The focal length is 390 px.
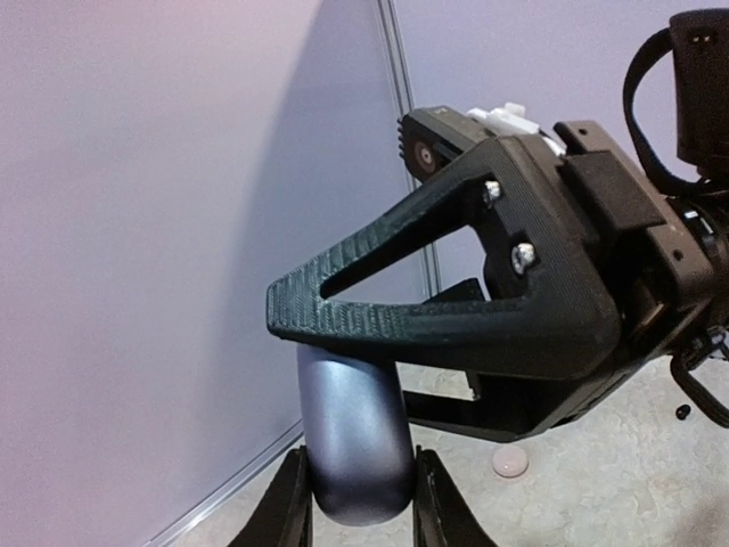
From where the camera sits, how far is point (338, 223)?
67.3 cm

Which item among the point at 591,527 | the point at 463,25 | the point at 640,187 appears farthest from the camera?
the point at 463,25

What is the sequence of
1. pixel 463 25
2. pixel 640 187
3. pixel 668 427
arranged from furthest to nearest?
pixel 463 25
pixel 668 427
pixel 640 187

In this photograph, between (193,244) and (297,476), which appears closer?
(297,476)

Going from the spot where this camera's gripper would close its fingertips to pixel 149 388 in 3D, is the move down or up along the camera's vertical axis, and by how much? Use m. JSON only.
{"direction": "down", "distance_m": 0.101}

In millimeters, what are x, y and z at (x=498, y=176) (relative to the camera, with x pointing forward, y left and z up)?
(88, -33, 22)

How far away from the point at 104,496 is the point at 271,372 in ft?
1.058

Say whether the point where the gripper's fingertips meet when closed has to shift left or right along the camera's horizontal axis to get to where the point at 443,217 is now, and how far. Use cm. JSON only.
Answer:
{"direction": "right", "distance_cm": 2.1}

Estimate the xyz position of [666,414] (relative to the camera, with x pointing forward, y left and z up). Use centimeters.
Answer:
(43.5, -46.5, -22.2)

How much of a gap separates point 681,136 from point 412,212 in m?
0.116

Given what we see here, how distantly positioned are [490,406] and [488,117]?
0.114 m

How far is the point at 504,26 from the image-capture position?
0.574 meters

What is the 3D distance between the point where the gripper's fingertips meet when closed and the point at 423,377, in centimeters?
61.0

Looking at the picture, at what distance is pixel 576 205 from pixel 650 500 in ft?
1.645

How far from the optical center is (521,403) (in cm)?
12.0

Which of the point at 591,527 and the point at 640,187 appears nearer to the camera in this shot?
the point at 640,187

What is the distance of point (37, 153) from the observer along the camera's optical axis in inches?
11.86

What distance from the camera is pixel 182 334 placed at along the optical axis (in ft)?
1.532

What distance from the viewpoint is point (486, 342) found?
0.243 feet

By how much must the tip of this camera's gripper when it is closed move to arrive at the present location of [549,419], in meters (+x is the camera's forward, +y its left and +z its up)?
(0.013, -0.059, 0.005)

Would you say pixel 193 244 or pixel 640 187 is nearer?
pixel 640 187

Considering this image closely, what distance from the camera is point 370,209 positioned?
0.735 metres

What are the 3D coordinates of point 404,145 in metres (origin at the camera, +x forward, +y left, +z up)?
(0.180, -0.021, 0.059)

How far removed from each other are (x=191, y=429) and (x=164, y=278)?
0.218 metres

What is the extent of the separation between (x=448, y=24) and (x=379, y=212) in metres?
0.404

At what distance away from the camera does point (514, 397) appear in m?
0.122

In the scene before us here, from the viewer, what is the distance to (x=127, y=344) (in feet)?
1.336
